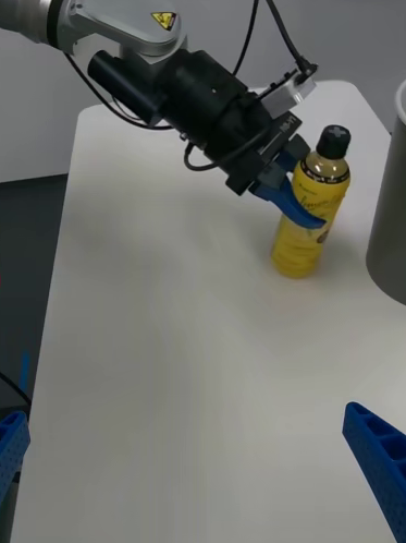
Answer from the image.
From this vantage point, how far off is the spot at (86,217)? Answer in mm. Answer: Looks like 622 millimetres.
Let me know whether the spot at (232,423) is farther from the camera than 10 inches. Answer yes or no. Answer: Yes.
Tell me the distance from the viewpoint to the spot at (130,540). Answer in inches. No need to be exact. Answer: Around 14 inches.
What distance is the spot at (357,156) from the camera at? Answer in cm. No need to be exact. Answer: It's 74 centimetres away.
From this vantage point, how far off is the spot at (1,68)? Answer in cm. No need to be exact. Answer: 148 centimetres.
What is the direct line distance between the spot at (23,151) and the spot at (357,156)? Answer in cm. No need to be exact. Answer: About 142 centimetres, straight-line.
